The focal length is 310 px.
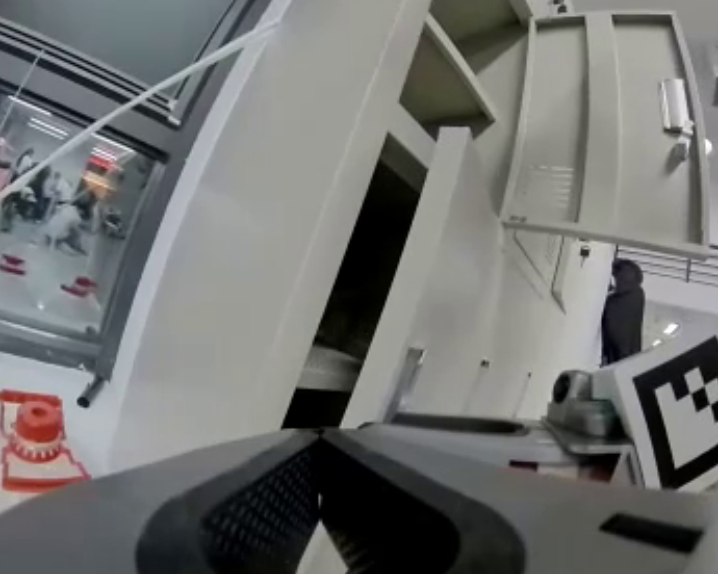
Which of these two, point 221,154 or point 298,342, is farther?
point 221,154

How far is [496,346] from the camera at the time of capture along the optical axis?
1.551 feet

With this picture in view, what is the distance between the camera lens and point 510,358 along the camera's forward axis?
1.766 feet

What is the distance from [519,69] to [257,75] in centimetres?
46.1

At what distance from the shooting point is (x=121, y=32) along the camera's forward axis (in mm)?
560

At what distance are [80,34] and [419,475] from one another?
112.0 centimetres

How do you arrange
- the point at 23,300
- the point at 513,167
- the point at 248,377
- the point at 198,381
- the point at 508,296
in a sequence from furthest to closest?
the point at 23,300 > the point at 508,296 > the point at 513,167 > the point at 198,381 > the point at 248,377

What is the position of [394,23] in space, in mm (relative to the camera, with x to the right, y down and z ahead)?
(36, -218, 215)

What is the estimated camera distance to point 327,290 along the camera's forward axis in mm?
220

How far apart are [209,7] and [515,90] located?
3.038 feet

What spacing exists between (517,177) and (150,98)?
833mm

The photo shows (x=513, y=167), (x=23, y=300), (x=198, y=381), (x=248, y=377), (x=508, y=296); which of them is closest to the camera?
(x=248, y=377)

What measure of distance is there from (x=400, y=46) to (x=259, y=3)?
0.875 metres

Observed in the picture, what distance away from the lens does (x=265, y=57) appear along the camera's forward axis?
477 millimetres

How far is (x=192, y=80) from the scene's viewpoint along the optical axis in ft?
2.174

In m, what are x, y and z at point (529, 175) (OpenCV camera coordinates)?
(0.243, -0.153, 0.408)

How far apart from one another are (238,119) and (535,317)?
0.662 meters

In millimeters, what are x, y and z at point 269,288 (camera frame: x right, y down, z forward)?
(-65, 1, 223)

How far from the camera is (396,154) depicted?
25.6cm

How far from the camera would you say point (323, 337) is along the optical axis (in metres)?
0.533

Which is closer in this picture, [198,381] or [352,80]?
[352,80]

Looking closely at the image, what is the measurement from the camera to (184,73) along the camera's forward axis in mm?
434

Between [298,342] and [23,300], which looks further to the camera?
[23,300]
